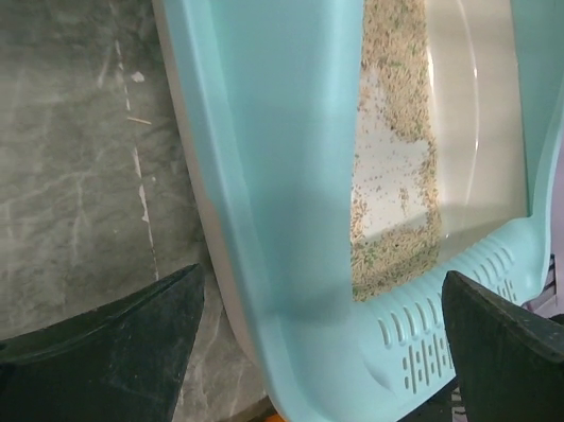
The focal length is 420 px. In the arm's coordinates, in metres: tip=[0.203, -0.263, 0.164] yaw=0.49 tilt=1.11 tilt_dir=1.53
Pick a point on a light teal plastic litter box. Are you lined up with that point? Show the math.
Light teal plastic litter box: pixel (262, 44)
Spot straight below the gripper: (231, 264)
Error right in the image ≈ -0.003 m
Error up in the image ≈ 0.094 m
Image right, in the arm's axes = (cos(yaw), sin(yaw)) = (cos(0.49), sin(0.49)) = (0.882, 0.471)
Image up, in the arm's axes = (-sin(yaw), cos(yaw)) = (-0.471, 0.882)
Move = error right × image right + error up × image up = -0.003 × (0.882, 0.471) + 0.094 × (-0.471, 0.882) = (-0.047, 0.081) m
New position = tip + move = (0.203, -0.263) + (-0.047, 0.081) = (0.156, -0.182) m
Length of the move = √((-0.047)² + 0.081²) = 0.094 m
Lined up (within 0.02 m)? 0.094 ≥ 0.02, so no
